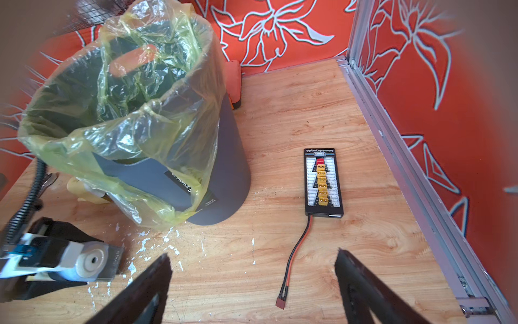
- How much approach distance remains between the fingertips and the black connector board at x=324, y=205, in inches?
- Close to 8.3in.
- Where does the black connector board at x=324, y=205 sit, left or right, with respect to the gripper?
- Right for the black connector board at x=324, y=205.
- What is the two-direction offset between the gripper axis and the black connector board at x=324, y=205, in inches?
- Shift 5.3in right and 5.6in down.
